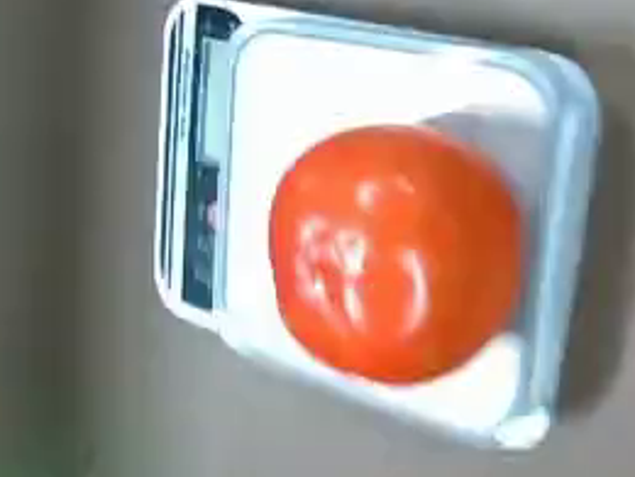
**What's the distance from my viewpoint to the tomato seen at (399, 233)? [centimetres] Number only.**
28.0

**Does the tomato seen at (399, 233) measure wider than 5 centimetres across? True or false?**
true

